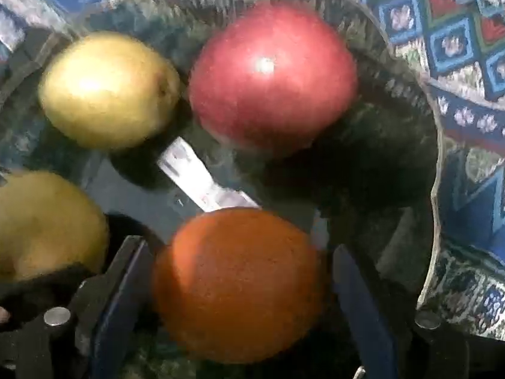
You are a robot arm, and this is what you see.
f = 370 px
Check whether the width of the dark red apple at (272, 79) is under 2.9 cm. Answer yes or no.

no

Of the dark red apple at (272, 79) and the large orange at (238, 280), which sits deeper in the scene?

the dark red apple

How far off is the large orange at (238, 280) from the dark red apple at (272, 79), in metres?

roughly 0.073 m

